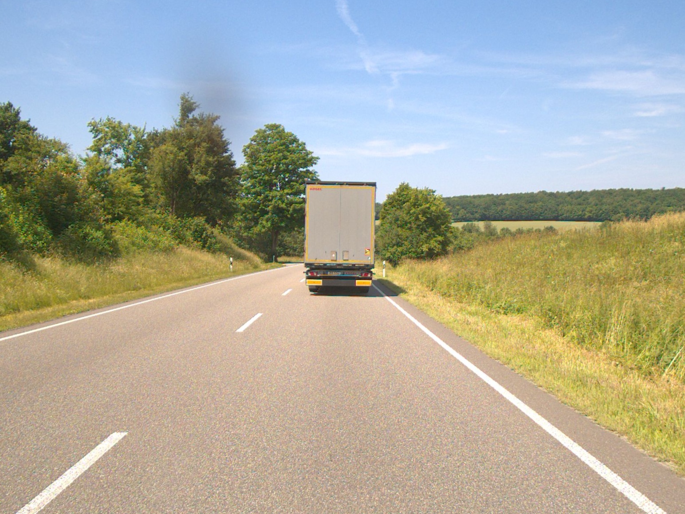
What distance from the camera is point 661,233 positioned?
875 inches

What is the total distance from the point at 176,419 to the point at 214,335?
662 centimetres

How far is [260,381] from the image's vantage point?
8563 millimetres

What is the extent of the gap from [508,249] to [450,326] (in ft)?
74.2

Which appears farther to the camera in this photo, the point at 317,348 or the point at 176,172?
the point at 176,172

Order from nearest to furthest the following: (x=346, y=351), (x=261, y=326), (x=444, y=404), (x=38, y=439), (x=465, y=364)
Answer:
(x=38, y=439)
(x=444, y=404)
(x=465, y=364)
(x=346, y=351)
(x=261, y=326)

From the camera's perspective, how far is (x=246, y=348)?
449 inches

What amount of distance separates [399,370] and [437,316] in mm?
8051

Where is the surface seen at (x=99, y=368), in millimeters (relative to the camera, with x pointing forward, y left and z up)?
(9337, 3159, -1385)

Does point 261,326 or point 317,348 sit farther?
point 261,326

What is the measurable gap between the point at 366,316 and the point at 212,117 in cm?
5630

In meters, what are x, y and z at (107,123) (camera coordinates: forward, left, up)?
(60.92, 19.93, 10.83)

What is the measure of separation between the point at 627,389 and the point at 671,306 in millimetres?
2990

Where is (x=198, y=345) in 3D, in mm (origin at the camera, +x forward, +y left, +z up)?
(11836, 2374, -1400)

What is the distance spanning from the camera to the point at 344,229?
24.9m

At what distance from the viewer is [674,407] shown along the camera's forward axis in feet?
23.6

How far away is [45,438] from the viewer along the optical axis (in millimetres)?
5879

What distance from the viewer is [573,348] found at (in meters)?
12.3

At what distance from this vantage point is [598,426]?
6.47 meters

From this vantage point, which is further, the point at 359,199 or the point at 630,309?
the point at 359,199

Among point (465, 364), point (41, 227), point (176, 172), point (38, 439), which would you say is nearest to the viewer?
point (38, 439)

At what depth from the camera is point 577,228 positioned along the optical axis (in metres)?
32.1

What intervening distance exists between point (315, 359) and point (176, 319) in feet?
22.1
